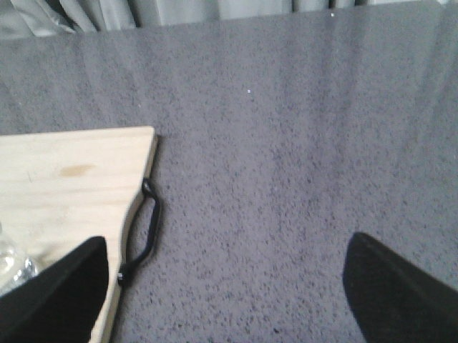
How distant is the black loop handle located at [127, 268] from the gripper fingertips? Reply in plain English. -> Distance from the fingertips to the black loop handle located at [127, 268]: 202 millimetres.
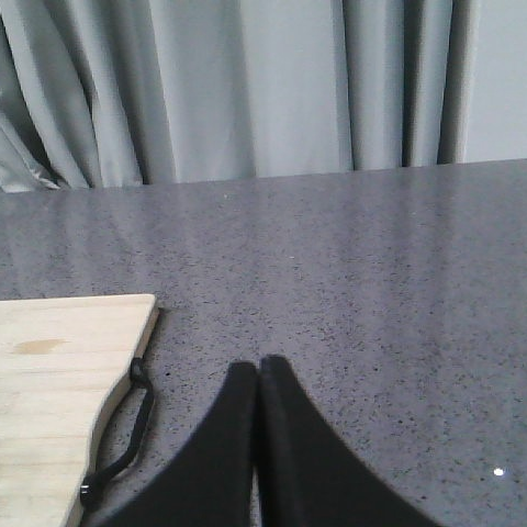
How distant is the black loop handle located at [94, 483] from the gripper fingertips? Reply in plain English. -> Distance from the fingertips to the black loop handle located at [94, 483]: 220 millimetres.
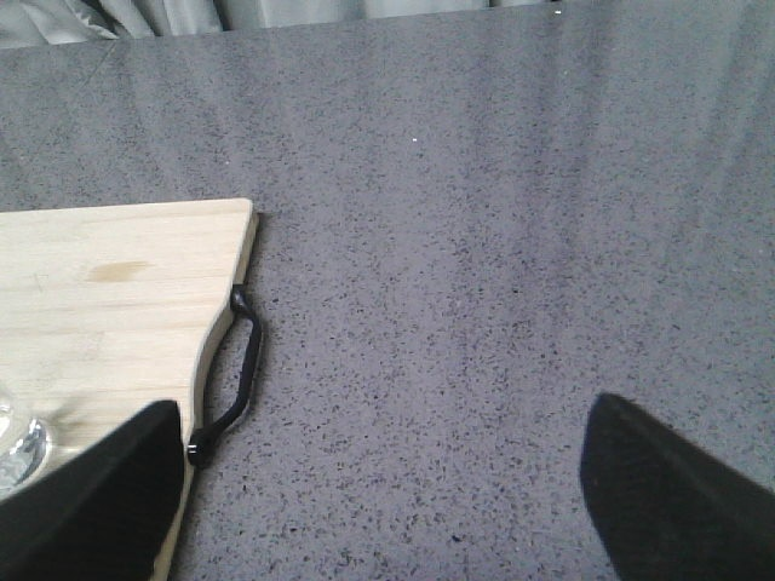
How distant is the black loop handle located at [206, 436] from the gripper fingertips? Reply in plain English. -> Distance from the fingertips to the black loop handle located at [206, 436]: 201 millimetres.
